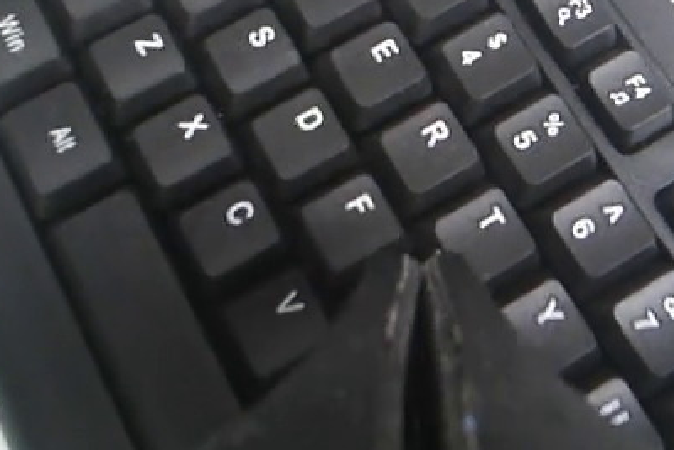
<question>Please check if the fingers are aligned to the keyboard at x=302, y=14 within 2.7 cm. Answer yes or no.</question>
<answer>no</answer>
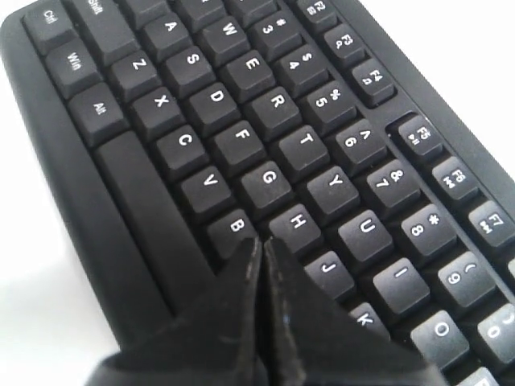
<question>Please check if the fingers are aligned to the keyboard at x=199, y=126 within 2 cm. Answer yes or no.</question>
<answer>no</answer>
